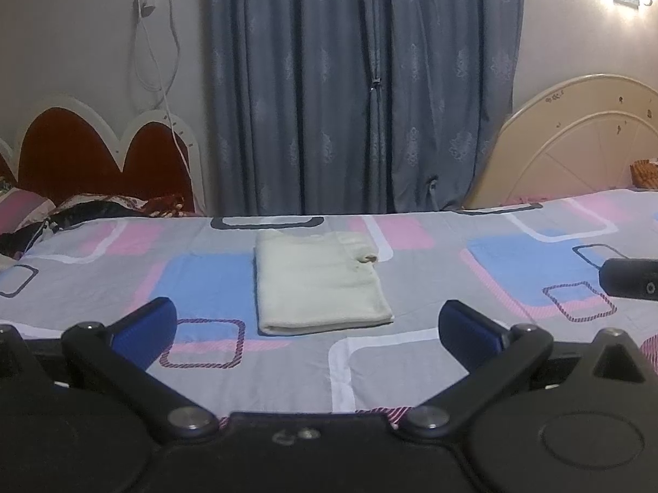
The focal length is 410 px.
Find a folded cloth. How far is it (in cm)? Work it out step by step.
Position in the image: (319, 282)
Edge pixels: (255, 282), (374, 269)
Size in the image = √((374 - 255)² + (282 - 269)²) = 120 px
Physical size ≈ 17.7 cm
Depth = focal length · physical size / size in the image = 410 · 17.7 / 120 = 60.5 cm
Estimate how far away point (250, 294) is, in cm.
59.6
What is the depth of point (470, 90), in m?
1.57
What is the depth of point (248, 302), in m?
0.57
